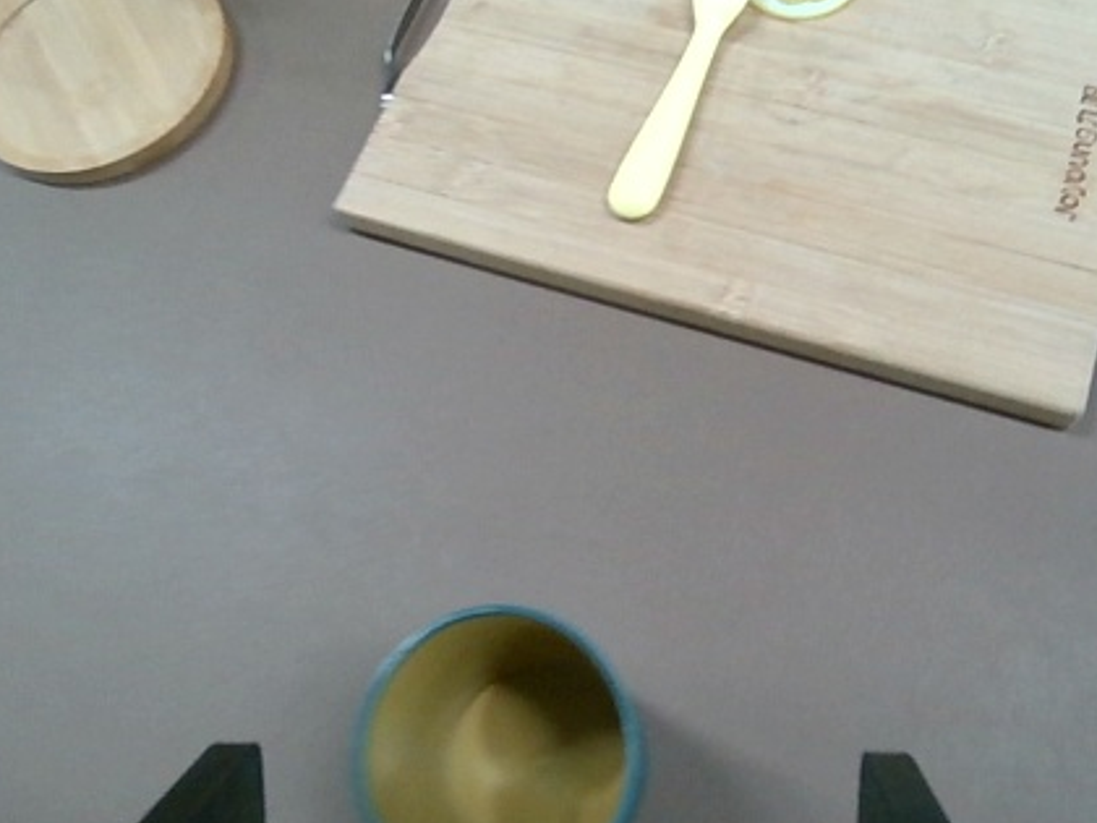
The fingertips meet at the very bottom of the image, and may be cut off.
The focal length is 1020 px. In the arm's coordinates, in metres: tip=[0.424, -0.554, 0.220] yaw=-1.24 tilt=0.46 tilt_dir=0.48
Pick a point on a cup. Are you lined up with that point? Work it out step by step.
Cup: pixel (500, 764)
Going straight down, the gripper lands at: (649, 810)
Offset right in the image ~ -0.056 m
Offset up in the image ~ 0.017 m
Image right, in the arm's axes = (cos(yaw), sin(yaw)) = (cos(-1.24), sin(-1.24)) = (0.325, -0.946)
Image up, in the arm's axes = (-sin(yaw), cos(yaw)) = (0.946, 0.325)
Move = offset right * image right + offset up * image up = -0.056 * (0.325, -0.946) + 0.017 * (0.946, 0.325) = (-0.002, 0.059) m
Target = tip + move = (0.424, -0.554) + (-0.002, 0.059) = (0.422, -0.495) m
Distance to move = sqrt((-0.002)**2 + 0.059**2) = 0.059 m
Lined up (within 0.02 m)? 0.059 >= 0.02, so no
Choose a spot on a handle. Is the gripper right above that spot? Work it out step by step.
Handle: pixel (646, 171)
Going straight down, the gripper lands at: (649, 810)
Offset right in the image ~ 0.006 m
Offset up in the image ~ 0.259 m
Image right, in the arm's axes = (cos(yaw), sin(yaw)) = (cos(-1.24), sin(-1.24)) = (0.325, -0.946)
Image up, in the arm's axes = (-sin(yaw), cos(yaw)) = (0.946, 0.325)
Move = offset right * image right + offset up * image up = 0.006 * (0.325, -0.946) + 0.259 * (0.946, 0.325) = (0.247, 0.078) m
Target = tip + move = (0.424, -0.554) + (0.247, 0.078) = (0.671, -0.476) m
Distance to move = sqrt(0.247**2 + 0.078**2) = 0.259 m
Lined up (within 0.02 m)? 0.259 >= 0.02, so no
